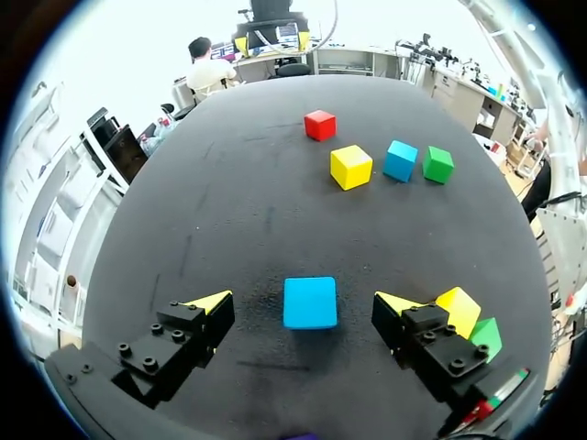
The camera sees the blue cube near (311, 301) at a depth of 10 cm.
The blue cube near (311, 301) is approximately 3 cm in width.
